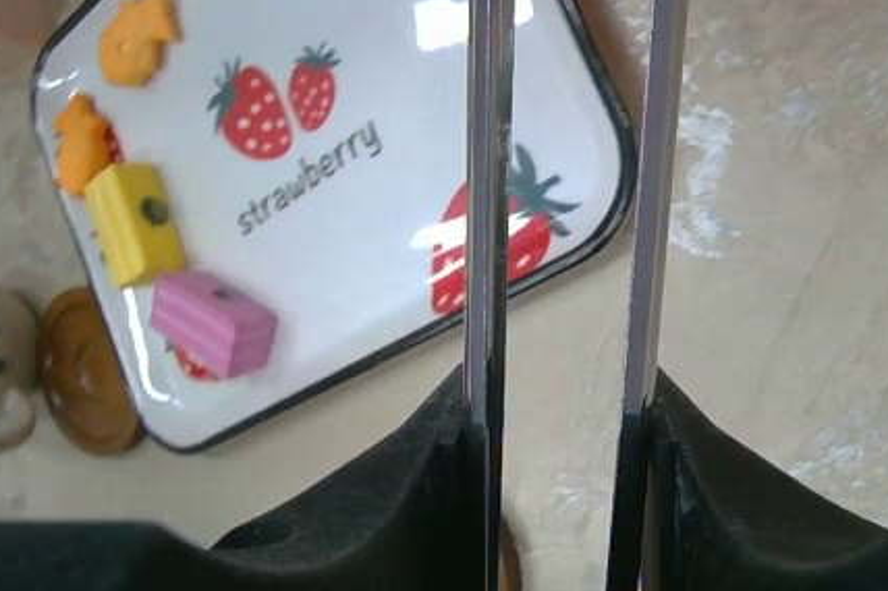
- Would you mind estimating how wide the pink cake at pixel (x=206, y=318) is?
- about 1.6 inches
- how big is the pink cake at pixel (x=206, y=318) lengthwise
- about 2.9 inches
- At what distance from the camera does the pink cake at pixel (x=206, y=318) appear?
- about 16.7 inches
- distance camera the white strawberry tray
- about 16.4 inches
